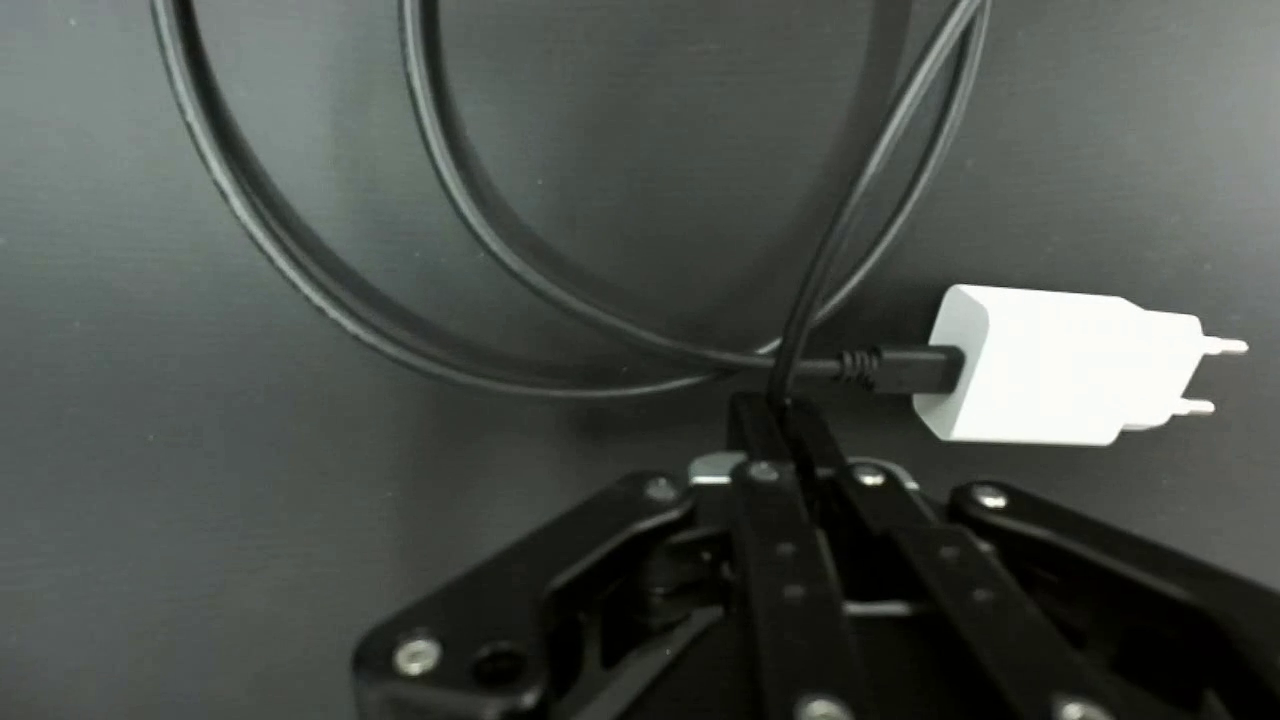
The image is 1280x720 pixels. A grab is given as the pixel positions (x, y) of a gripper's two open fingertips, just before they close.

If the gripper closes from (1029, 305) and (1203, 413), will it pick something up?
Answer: No

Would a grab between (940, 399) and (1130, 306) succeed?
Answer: No

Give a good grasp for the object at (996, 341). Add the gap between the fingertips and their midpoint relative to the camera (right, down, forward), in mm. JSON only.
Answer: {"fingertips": [[1034, 453], [1096, 249]], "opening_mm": 61, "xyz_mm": [117, -2, 205]}

